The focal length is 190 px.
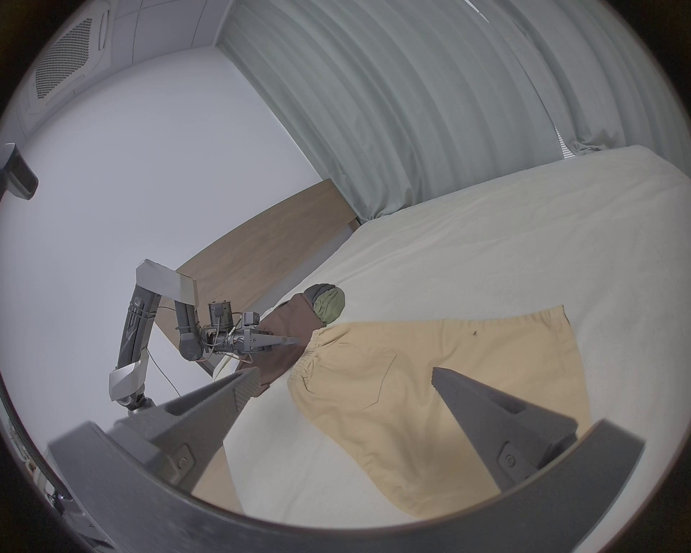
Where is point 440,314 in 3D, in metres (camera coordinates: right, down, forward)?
(0.183, 0.070, 0.331)

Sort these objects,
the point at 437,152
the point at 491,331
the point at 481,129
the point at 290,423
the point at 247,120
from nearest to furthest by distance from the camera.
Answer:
the point at 491,331 < the point at 290,423 < the point at 481,129 < the point at 437,152 < the point at 247,120

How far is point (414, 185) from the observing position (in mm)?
1088

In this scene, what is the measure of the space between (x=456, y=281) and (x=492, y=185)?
703 mm

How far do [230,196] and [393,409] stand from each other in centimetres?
128.5

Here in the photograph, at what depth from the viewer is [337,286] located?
0.73 meters

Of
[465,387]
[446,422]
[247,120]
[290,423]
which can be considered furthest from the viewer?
[247,120]

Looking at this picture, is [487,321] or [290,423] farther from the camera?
[290,423]

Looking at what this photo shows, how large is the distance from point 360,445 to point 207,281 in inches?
38.89

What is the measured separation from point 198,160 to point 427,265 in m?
1.39

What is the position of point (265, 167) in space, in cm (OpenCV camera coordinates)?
(-56.1, -78.1, 114.7)

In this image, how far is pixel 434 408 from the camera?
0.629ft

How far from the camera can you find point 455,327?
0.858 ft

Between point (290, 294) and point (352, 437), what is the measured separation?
2.693 feet

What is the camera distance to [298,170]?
4.305 feet

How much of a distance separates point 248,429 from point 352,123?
5.080 ft

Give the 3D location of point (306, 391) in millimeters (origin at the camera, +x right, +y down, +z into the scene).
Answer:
(-72, 212, 312)

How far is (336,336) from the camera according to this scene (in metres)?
0.40

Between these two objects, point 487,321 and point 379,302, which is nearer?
point 487,321

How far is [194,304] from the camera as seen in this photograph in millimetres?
366

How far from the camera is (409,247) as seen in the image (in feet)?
2.13

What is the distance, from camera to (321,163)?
1.32 m
